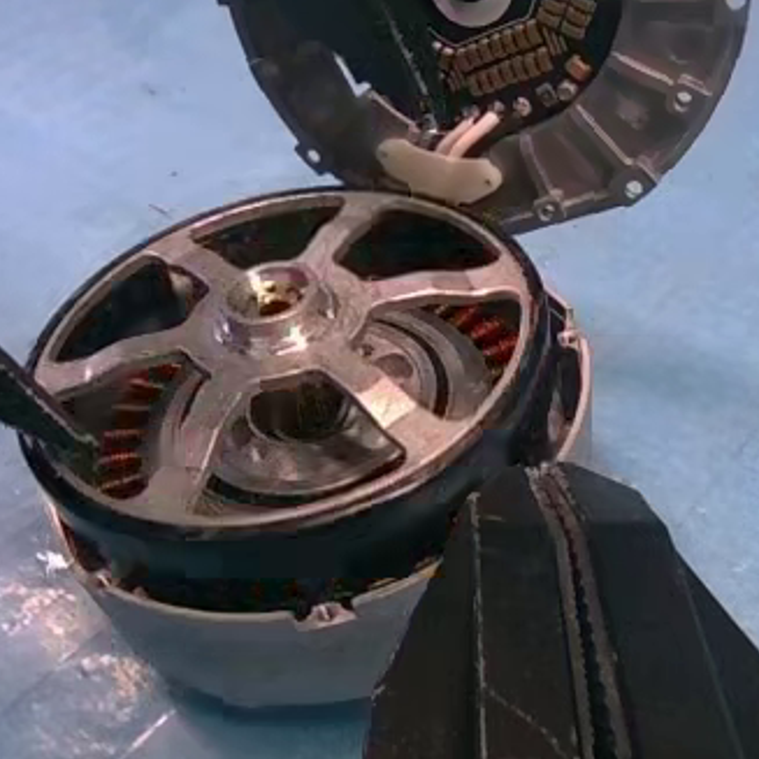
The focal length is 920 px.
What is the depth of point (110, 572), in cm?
14.5
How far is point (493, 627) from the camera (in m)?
0.069
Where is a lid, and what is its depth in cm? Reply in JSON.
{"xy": [488, 26], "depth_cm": 16.1}
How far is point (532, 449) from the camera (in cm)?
13.2
